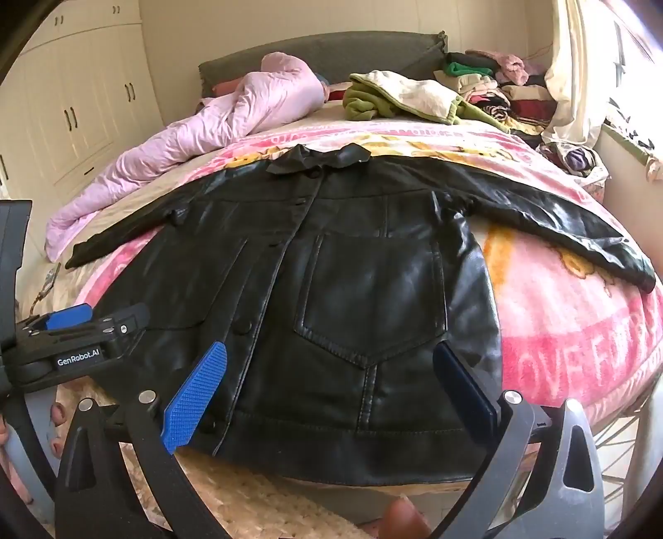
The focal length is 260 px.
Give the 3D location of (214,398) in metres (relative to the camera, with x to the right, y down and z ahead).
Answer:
(-0.097, 0.106, 0.178)

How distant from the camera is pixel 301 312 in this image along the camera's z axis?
0.225m

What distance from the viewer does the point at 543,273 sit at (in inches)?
8.81

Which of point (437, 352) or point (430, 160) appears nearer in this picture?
point (437, 352)

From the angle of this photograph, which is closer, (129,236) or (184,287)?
(184,287)

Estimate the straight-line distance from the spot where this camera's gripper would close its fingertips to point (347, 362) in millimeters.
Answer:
70

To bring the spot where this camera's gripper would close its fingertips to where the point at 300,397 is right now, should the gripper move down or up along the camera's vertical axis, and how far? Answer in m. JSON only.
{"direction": "down", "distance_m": 0.059}

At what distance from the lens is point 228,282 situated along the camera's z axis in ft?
0.853

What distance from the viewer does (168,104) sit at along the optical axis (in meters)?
1.916

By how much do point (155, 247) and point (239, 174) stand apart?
234mm

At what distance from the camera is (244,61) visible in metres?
1.541

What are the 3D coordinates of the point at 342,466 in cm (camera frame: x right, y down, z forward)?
(0.8, 13.2, 13.5)

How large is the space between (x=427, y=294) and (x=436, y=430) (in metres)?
0.119

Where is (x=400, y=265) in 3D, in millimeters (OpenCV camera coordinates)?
(71, -6, 249)

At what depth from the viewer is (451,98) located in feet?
2.738

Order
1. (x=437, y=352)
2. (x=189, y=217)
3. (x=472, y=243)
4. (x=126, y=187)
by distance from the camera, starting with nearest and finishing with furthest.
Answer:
(x=437, y=352) < (x=472, y=243) < (x=189, y=217) < (x=126, y=187)

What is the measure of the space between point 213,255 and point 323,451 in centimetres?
25.1

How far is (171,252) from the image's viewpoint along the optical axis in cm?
31.2

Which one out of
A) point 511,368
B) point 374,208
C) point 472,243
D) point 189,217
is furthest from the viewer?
point 189,217

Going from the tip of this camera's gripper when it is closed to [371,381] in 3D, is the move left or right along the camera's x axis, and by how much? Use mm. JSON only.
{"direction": "right", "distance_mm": 30}

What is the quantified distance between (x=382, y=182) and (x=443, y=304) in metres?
0.244

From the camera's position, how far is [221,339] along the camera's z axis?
0.707ft

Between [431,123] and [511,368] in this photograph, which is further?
[431,123]

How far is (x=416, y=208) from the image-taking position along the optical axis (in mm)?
317

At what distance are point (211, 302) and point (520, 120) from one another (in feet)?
6.524

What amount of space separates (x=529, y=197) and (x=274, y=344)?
1.363ft

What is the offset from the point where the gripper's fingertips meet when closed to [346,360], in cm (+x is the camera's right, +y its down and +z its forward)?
(1.2, 3.2, 6.1)
